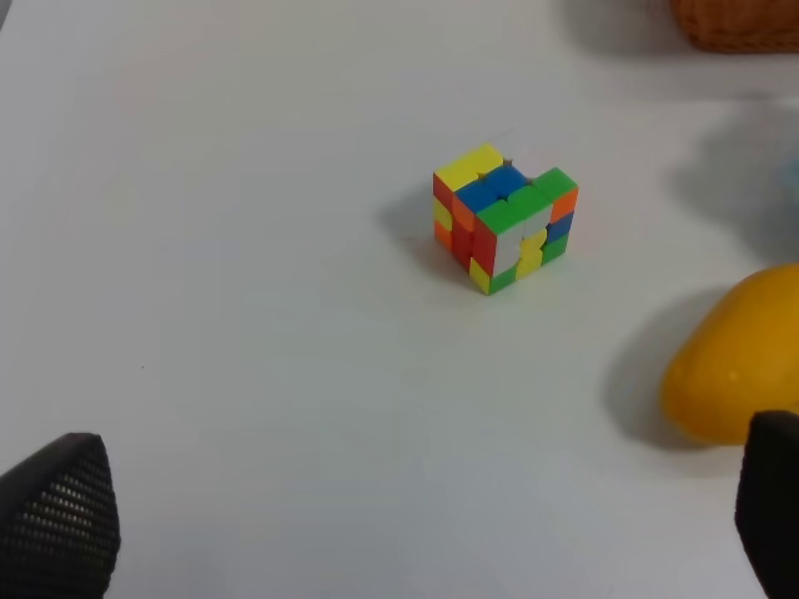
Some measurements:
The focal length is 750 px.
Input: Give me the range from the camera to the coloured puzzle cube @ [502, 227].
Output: Estimated at 0.304 meters.
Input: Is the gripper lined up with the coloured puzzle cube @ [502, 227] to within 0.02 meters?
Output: no
